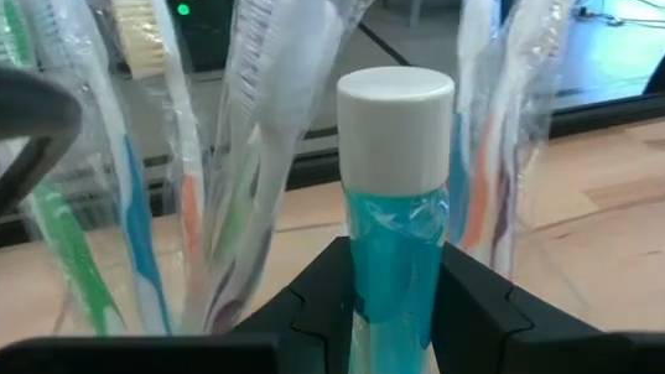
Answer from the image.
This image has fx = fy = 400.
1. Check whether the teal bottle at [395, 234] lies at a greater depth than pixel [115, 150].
Nope.
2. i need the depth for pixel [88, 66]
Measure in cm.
The depth is 12.8 centimetres.
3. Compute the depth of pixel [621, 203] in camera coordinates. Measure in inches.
Close to 11.7 inches.
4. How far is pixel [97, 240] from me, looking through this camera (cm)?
That's 14.6 centimetres.
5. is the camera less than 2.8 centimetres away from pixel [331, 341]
Nope.
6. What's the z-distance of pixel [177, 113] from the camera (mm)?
137 millimetres or so.
